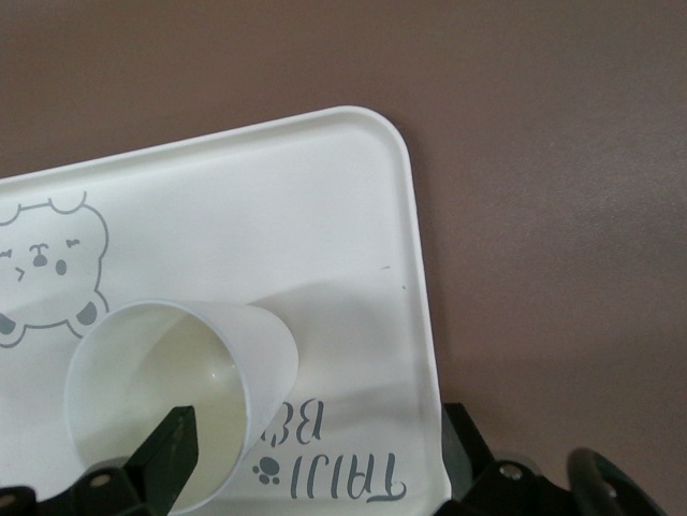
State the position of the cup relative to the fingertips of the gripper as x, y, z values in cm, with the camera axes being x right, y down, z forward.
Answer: [-8.1, -1.5, -0.2]
